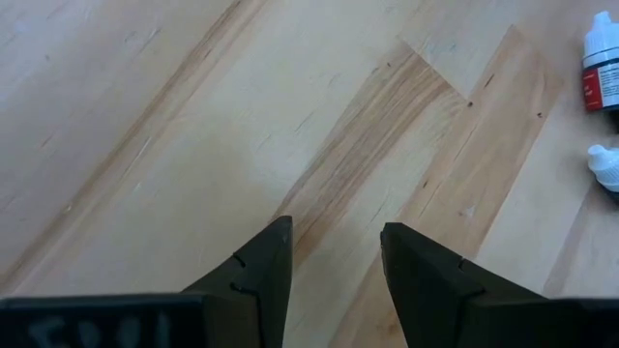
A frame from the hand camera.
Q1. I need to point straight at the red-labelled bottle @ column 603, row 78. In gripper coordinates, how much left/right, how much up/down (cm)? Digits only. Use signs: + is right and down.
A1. 13.1, -4.9

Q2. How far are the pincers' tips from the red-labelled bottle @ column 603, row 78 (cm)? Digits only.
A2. 15.2

